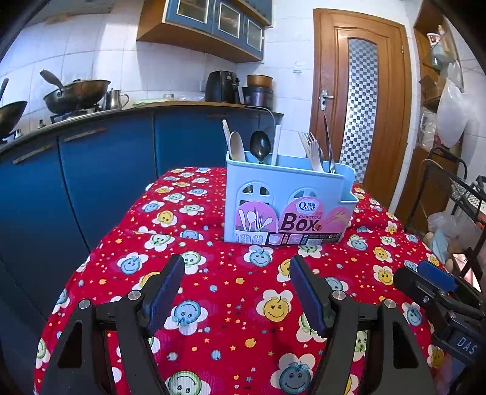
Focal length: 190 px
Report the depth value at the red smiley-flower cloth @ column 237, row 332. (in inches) About 5.4 in from the camera.
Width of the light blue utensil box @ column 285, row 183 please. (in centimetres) 12.3 cm wide.
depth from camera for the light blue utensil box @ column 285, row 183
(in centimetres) About 20.6 cm from the camera.
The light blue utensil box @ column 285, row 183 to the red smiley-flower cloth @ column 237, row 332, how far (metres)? That's roughly 0.162 m.
